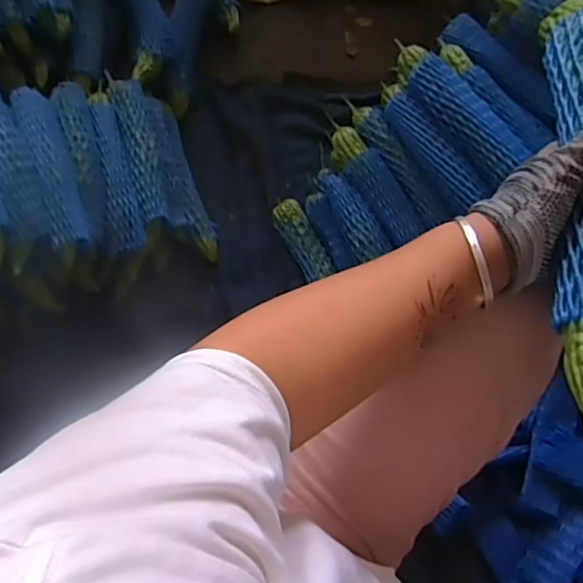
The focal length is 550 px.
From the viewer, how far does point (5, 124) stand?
0.662 m

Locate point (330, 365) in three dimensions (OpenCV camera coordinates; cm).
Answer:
(2.1, 4.3, 31.6)

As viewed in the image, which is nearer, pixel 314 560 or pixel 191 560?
pixel 191 560

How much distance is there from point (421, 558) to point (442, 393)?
0.426m

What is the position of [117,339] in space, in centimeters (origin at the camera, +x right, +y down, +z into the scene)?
(-26.7, 7.2, 81.6)

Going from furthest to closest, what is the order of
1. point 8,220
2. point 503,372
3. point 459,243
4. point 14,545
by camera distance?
point 8,220
point 503,372
point 459,243
point 14,545

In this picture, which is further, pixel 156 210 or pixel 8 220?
pixel 156 210

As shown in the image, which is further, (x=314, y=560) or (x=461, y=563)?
(x=461, y=563)

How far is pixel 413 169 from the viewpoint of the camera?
76.6 cm

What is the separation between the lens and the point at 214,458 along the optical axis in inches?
8.52

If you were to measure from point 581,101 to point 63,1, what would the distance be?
780 mm

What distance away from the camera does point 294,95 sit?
943 millimetres

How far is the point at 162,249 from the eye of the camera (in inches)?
31.53

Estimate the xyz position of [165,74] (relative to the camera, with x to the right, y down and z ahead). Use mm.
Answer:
(-213, -363, 907)

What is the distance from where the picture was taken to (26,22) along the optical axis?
2.590 feet

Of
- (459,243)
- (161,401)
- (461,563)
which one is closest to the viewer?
(161,401)

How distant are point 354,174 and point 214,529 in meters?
0.674

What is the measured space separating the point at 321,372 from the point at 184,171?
24.46 inches

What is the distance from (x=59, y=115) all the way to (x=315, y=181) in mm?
382

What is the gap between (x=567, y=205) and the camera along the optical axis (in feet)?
1.189

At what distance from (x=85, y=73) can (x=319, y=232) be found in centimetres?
45.8

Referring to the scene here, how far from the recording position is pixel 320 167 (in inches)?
34.97

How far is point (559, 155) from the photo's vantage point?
0.359 metres
